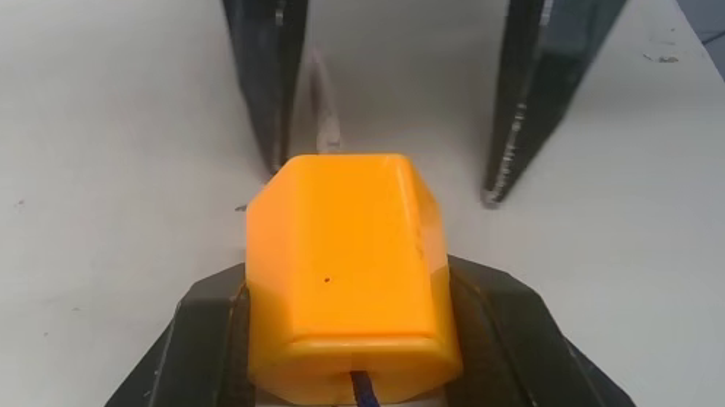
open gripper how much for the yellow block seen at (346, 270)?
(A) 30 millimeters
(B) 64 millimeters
(A) 30 millimeters

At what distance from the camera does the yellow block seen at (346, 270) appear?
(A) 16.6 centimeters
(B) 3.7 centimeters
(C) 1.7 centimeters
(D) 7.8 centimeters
(D) 7.8 centimeters

